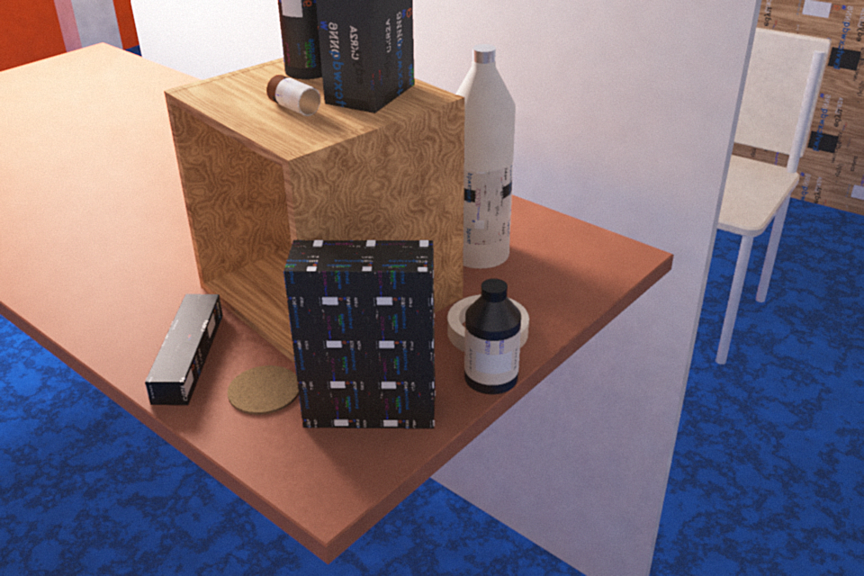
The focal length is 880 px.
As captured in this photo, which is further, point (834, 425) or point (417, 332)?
point (834, 425)

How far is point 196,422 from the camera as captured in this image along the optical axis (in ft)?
3.312

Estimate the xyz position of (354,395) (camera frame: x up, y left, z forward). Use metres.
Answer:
(-0.119, 0.086, 0.971)

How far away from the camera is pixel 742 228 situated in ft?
7.618

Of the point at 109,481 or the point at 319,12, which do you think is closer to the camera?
the point at 319,12

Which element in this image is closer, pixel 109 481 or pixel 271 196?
pixel 271 196

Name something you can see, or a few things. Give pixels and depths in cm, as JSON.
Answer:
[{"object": "box", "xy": [363, 332], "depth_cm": 92.2}, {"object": "bottle", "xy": [492, 340], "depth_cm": 100.0}]

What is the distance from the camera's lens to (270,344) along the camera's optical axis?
113.1 centimetres

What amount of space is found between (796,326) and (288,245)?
1959mm

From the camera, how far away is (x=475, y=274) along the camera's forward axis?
1.261 metres

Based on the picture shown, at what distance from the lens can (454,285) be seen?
1.190m

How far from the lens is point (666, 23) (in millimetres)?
1266

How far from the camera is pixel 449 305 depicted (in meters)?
1.199

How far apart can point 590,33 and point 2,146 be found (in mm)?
1096

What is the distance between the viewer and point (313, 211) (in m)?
0.964

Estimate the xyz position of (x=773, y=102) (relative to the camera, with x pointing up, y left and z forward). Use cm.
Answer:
(53.3, -97.9, 251.9)

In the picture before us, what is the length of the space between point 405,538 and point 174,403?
1137mm

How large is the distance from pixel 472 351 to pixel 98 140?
994 millimetres
